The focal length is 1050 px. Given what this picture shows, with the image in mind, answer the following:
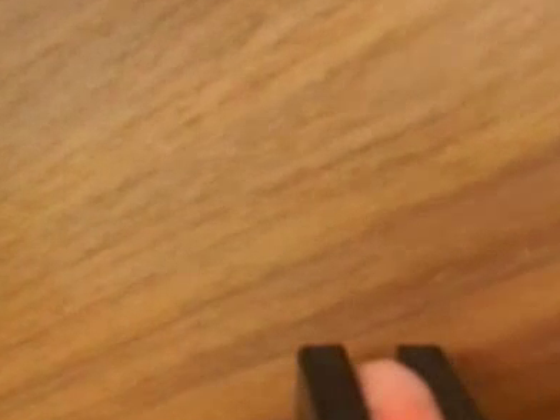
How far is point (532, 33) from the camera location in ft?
0.614

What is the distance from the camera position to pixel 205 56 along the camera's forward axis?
197 mm

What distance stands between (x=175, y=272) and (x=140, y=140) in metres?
0.026

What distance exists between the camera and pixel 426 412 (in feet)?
0.497

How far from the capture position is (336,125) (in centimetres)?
19.3

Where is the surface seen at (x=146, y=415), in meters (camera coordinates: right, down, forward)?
(-0.026, 0.040, 0.199)

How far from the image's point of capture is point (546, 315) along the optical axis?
0.187 metres

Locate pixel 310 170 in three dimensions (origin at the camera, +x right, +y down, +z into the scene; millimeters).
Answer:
(5, -7, 194)

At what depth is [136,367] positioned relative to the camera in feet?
0.655

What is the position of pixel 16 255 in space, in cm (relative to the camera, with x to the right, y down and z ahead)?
(-5.2, 0.9, 20.3)

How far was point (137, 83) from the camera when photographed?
19.9cm

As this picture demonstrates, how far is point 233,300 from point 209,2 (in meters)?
0.055

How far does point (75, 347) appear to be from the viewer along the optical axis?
7.94 inches

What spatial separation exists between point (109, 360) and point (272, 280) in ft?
0.118

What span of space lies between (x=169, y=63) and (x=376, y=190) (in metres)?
0.045

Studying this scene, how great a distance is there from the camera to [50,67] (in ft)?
0.661

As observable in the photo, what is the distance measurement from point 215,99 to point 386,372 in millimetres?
64

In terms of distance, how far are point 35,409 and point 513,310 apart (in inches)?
3.69
